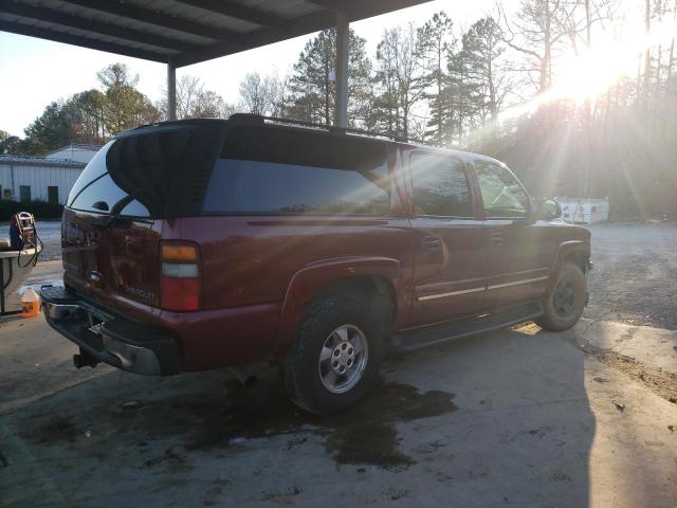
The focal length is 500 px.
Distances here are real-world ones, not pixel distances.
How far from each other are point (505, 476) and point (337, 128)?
2.45 metres

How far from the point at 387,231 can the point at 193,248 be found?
151 centimetres

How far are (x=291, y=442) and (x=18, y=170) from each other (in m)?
33.8

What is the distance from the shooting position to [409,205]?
3.91 m

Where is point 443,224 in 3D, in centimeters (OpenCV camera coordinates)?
(86, -24, 414)

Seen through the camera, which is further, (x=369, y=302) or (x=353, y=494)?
(x=369, y=302)

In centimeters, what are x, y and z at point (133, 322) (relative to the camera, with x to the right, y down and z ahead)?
(-121, 40, 298)

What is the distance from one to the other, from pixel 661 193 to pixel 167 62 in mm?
25683

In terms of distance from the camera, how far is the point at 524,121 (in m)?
36.7

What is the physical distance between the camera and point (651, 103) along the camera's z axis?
109ft

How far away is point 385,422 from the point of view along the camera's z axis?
3.42 metres

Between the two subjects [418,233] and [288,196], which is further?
[418,233]

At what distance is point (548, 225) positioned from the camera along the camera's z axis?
17.3ft

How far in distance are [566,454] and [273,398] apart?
6.71ft

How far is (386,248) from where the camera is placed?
145 inches

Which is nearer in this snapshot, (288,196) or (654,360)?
(288,196)

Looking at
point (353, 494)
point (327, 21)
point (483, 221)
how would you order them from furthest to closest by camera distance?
point (327, 21) > point (483, 221) > point (353, 494)

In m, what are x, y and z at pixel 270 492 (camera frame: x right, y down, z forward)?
(-0.35, 1.23, 2.59)

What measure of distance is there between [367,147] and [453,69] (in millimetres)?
41725

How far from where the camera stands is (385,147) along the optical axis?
12.8ft

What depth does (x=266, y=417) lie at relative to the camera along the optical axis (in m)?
3.51

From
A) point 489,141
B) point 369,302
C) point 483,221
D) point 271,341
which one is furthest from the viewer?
point 489,141

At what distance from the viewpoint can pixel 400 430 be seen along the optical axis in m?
3.31
